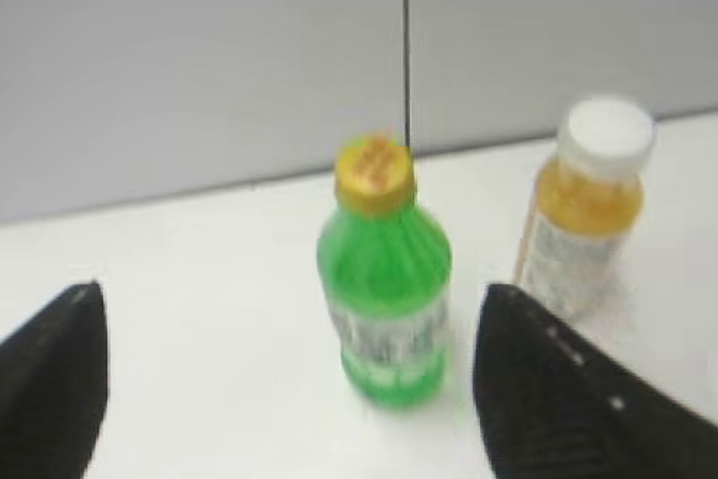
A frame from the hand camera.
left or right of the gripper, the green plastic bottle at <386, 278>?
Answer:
Right.
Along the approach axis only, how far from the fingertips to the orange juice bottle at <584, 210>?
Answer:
22.4 centimetres.
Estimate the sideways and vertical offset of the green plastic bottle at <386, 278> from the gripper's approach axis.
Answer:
4.6 centimetres to the right, 8.9 centimetres down.
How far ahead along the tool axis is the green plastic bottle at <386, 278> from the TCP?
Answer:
16.8 centimetres.
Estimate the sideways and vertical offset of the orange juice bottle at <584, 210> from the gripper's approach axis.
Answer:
15.3 centimetres to the right, 8.2 centimetres down.
